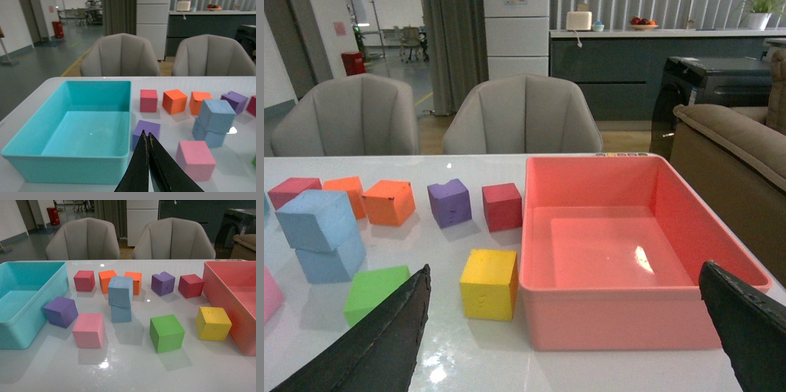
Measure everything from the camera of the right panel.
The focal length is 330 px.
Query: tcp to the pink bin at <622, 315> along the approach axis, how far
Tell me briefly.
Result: 0.148 metres from the fingertips.
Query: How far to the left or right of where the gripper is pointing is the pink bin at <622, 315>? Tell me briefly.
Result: My estimate is 0.089 metres to the right.
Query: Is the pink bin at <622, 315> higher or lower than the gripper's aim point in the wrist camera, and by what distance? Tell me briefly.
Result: 0.193 metres down in the wrist view.
